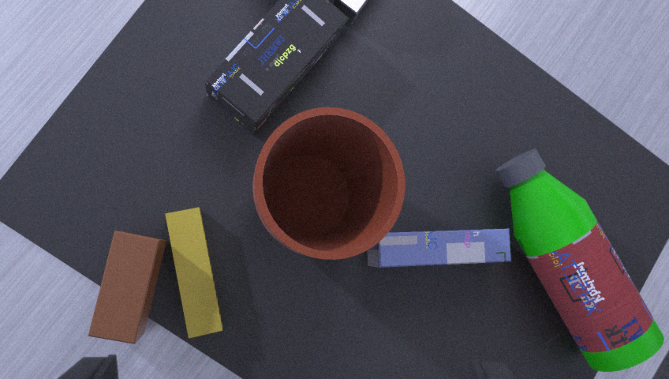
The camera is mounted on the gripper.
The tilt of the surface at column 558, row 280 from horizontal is 64 degrees.
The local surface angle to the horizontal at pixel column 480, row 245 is 0 degrees.
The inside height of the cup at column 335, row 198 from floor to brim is 82 mm.
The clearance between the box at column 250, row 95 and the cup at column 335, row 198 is 18 mm.
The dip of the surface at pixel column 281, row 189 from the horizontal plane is 0 degrees.
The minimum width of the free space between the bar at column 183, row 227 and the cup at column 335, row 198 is 36 mm.
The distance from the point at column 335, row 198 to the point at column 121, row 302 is 146 mm.
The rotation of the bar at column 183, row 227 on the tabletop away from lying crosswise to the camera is 78 degrees.
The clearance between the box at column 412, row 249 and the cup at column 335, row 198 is 12 mm.
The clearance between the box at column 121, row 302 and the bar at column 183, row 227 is 4 mm.
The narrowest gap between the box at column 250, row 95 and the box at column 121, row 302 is 89 mm.
